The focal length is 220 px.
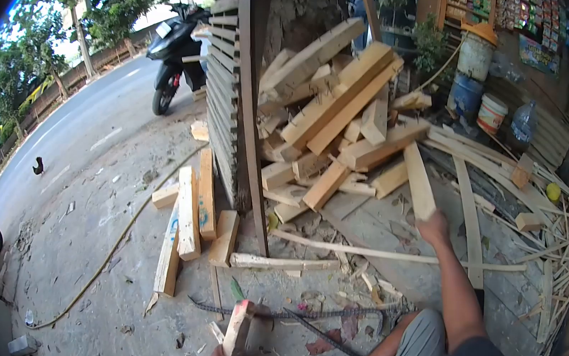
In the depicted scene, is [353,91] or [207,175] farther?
[207,175]

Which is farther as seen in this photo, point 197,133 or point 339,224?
point 197,133

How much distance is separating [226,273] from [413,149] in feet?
2.991

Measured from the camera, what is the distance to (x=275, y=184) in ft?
2.786

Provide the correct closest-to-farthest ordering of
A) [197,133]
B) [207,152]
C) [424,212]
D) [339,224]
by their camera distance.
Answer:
1. [424,212]
2. [339,224]
3. [207,152]
4. [197,133]

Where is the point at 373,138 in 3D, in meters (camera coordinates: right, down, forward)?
(0.282, -0.131, 0.653)

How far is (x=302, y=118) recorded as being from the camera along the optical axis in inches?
28.16

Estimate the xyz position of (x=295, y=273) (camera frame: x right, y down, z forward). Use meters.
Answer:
(0.039, 0.357, 0.770)

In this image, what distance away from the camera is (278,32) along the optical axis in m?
0.687

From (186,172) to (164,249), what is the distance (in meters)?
0.403

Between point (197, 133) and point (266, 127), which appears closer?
point (266, 127)

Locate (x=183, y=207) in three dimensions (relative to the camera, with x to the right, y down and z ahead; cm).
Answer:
(-43.6, 12.1, 86.8)

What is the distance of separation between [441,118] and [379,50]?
1090mm

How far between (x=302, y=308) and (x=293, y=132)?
0.612 metres

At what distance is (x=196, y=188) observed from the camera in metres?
1.001

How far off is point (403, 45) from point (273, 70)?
5.598 feet

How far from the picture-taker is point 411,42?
156.1cm

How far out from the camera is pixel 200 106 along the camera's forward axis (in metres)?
1.991

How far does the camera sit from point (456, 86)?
132.3 cm

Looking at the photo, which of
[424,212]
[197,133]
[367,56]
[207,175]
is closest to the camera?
[424,212]

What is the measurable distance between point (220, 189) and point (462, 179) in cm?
128.9

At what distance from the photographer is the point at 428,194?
1.948 feet

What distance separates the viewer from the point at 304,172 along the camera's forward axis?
0.839 m
